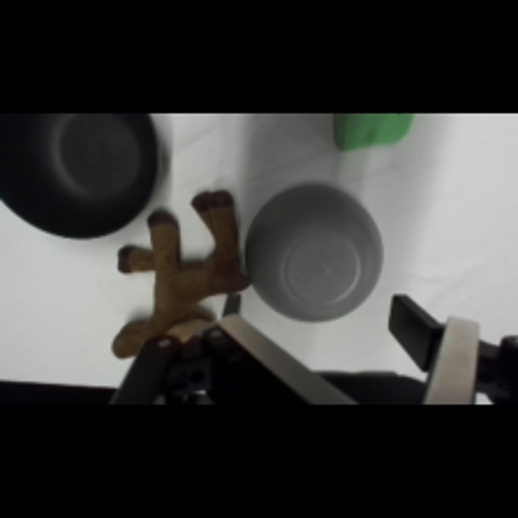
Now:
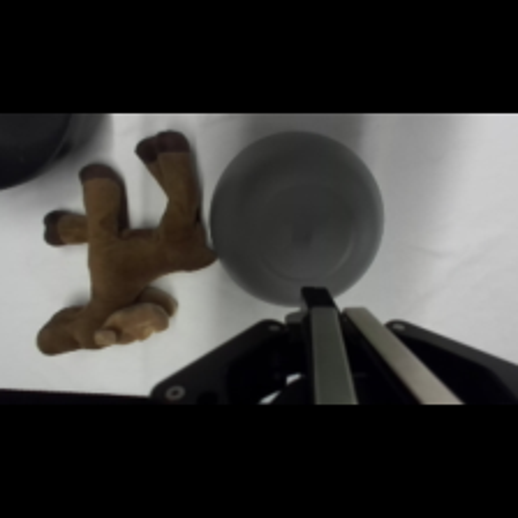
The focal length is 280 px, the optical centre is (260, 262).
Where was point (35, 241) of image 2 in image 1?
[108, 269]
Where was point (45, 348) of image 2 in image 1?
[119, 352]
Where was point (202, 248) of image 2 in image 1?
[240, 276]
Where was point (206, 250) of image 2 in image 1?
[243, 278]
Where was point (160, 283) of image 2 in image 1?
[203, 301]
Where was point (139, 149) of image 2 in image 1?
[195, 202]
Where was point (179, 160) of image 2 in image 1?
[226, 213]
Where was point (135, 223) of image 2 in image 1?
[186, 255]
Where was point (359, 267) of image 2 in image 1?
[363, 293]
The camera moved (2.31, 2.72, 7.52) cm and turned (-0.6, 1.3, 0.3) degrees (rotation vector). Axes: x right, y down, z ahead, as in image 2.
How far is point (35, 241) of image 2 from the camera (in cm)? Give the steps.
In image 1: (108, 269)
Lens distortion: small
With the camera's turn undone = (108, 269) rotated by (0.6, -1.3, -0.3) degrees = (100, 267)
Shift in x = 100 - 35 = 65 px
Pixels from centre = 100 - 260 = -160 px
Depth = (focal length × move right - pixels from centre × move ahead) / shift = (280 × 2.31 - (-160) × 7.52) / 65 = (646.8 - (-1203.2)) / 65 = 1850 / 65 = 28.5 cm
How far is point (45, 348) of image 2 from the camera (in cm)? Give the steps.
In image 1: (119, 352)
Lens distortion: small
With the camera's turn undone = (119, 352) rotated by (0.6, -1.3, -0.3) degrees = (112, 351)
Shift in x = 112 - 45 = 67 px
Pixels from centre = 112 - 260 = -148 px
Depth = (focal length × move right - pixels from centre × move ahead) / shift = (280 × 2.31 - (-148) × 7.52) / 67 = (646.8 - (-1112.96)) / 67 = 1759.76 / 67 = 26.3 cm
